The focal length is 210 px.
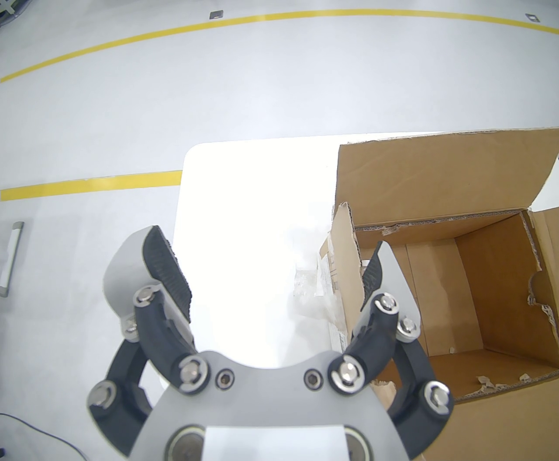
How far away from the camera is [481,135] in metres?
0.217

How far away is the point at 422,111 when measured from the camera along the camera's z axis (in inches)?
48.37

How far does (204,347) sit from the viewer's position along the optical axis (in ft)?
1.358

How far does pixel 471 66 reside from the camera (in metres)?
1.308

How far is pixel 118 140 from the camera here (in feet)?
4.457

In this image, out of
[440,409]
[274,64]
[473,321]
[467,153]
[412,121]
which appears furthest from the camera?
[274,64]

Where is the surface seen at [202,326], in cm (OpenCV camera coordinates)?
(-14.4, 19.6, 42.8)

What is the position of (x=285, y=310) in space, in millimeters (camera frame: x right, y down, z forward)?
(28, 160, 425)

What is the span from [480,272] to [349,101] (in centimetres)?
128.8

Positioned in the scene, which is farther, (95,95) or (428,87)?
(95,95)

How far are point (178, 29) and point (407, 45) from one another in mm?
1812

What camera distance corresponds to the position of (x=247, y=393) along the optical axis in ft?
0.178

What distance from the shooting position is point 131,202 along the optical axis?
122.8 centimetres

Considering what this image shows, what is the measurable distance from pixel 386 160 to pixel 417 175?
49 millimetres

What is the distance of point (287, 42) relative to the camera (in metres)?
1.470

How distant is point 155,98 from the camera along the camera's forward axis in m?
1.427

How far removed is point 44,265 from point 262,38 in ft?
7.077

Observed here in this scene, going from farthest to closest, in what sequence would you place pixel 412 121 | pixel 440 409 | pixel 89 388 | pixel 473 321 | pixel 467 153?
pixel 412 121
pixel 89 388
pixel 473 321
pixel 467 153
pixel 440 409

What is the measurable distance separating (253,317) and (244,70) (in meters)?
1.662

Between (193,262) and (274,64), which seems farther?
(274,64)

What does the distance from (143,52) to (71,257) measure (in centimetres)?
166.9

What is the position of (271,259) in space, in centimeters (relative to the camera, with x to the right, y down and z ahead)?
(0.0, 6.0, 45.6)

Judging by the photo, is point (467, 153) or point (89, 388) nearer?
point (467, 153)
